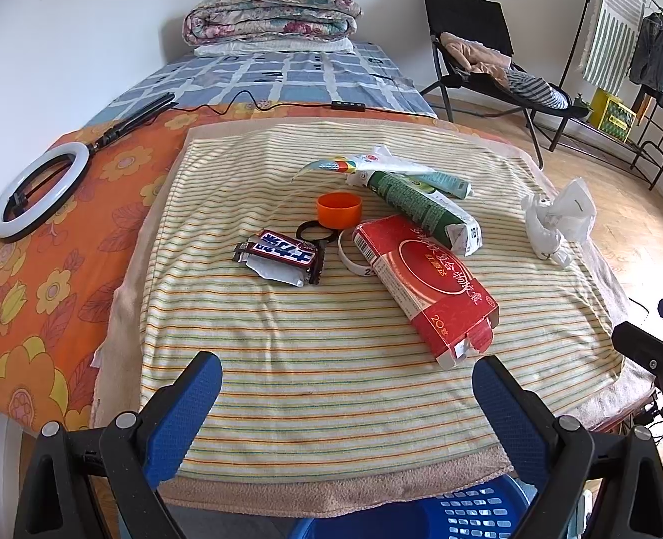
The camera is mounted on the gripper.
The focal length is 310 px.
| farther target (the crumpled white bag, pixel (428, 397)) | the crumpled white bag |
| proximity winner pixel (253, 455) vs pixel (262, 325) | pixel (253, 455) |
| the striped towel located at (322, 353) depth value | 9in |
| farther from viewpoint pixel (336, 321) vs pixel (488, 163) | pixel (488, 163) |
